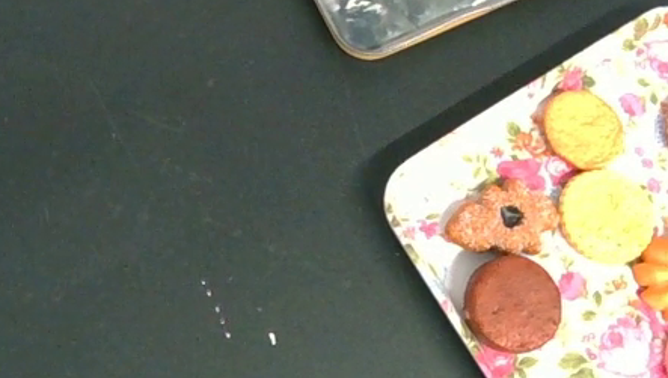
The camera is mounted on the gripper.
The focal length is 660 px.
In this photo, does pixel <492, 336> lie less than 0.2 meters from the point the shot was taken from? No
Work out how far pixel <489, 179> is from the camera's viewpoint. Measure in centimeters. Somewhere near 33.7 centimeters.
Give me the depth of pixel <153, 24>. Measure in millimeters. About 330 millimeters.
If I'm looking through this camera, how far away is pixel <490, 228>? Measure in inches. Estimated at 12.6 inches.
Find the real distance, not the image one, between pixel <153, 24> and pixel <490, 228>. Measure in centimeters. Best guess: 19.8 centimeters.
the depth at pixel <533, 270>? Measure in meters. I'd estimate 0.311 meters.
